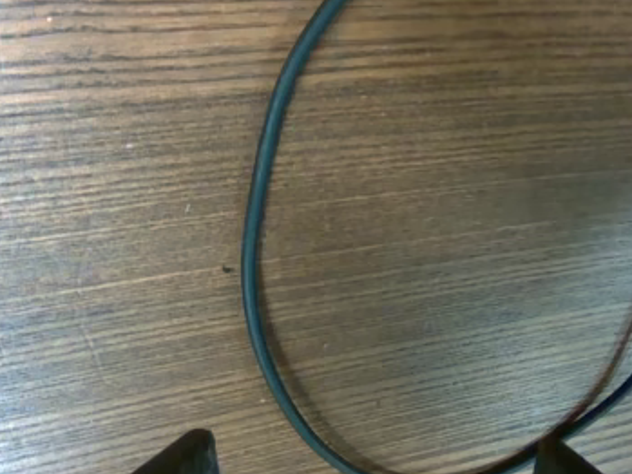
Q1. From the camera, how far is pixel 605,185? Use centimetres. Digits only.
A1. 18.0

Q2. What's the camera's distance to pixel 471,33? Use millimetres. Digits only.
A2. 159

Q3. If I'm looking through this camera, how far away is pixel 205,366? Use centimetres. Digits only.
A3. 17.1

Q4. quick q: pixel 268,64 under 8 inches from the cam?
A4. Yep

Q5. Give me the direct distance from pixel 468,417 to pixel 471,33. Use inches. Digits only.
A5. 4.9

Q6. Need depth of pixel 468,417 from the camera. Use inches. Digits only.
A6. 7.7

